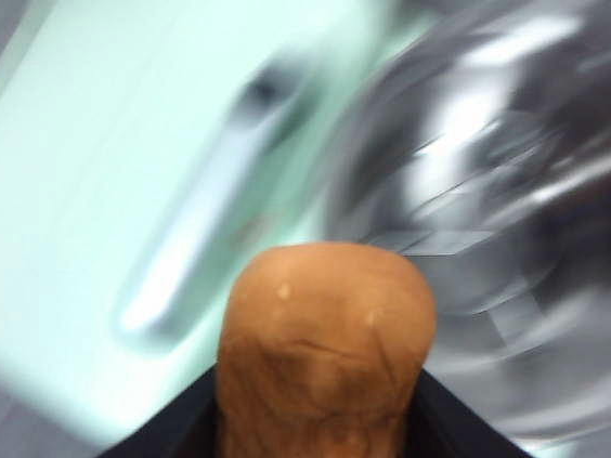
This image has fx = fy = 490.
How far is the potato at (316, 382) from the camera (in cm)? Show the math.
Real size: about 4.0 cm
Opposite edges: (217, 378), (413, 386)
Size in pixels = sqrt((413 - 217)^2 + (386 - 378)^2) = 196 px
Depth = focal length * real size / size in pixels = 490 * 4.0 / 196 = 10.0 cm
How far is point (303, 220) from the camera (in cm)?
25.0
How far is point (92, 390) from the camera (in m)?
0.232
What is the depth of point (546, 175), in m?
0.204
